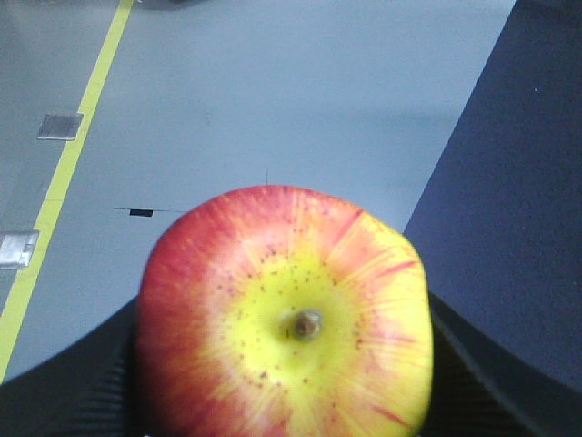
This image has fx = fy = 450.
1. From the camera, how far is the spot at (351, 147)?
about 144 cm
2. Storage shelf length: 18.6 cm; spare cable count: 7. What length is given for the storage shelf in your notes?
18.6 cm
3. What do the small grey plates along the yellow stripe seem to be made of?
They seem to be made of metal.
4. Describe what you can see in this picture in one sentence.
A red and yellow fruit is seen close up from its stem end, with a pale grey-blue surface marked by a yellow stripe and a dark blue area behind it.
5. Compute the norm of the vector from the spot at (362, 300) to the spot at (132, 137).
about 145 cm
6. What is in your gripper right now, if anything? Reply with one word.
Apple
